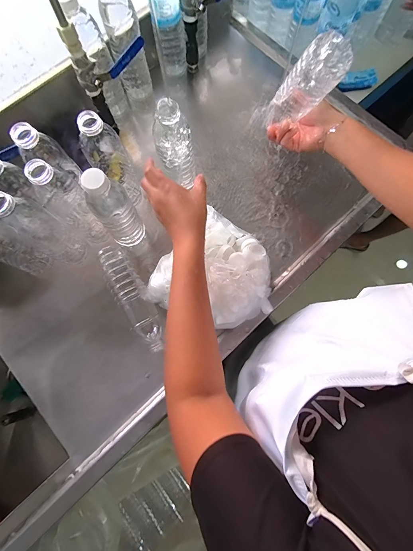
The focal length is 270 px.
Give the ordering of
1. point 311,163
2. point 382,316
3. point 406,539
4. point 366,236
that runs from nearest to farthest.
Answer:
1. point 406,539
2. point 382,316
3. point 311,163
4. point 366,236

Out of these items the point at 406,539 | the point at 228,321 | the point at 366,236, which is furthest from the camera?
the point at 366,236

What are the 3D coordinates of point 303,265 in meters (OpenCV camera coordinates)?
(0.190, -0.019, 0.533)

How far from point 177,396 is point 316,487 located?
16.4 cm

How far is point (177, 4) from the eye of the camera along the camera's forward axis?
52.3cm

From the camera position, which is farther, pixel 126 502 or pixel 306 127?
pixel 126 502

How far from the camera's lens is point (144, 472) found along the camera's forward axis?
2.971ft

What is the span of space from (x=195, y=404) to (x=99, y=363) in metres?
0.284

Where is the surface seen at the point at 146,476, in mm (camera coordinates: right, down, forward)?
(-199, 670, 907)

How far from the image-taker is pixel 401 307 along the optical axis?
0.271 m

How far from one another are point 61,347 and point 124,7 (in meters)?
0.613

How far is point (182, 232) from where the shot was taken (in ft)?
1.238

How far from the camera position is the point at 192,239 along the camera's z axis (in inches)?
14.61

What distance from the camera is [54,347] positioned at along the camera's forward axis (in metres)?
0.503

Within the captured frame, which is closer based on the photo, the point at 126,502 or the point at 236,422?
the point at 236,422

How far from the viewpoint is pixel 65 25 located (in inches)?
16.27

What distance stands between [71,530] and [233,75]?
1284mm

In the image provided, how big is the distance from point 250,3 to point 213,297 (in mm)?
729

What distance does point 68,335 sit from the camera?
0.508m

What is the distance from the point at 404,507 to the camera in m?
0.149

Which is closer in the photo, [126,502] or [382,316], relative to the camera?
[382,316]

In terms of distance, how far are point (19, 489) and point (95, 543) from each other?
1.039 feet

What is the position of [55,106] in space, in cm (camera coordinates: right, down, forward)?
(-33.3, -37.4, 60.0)
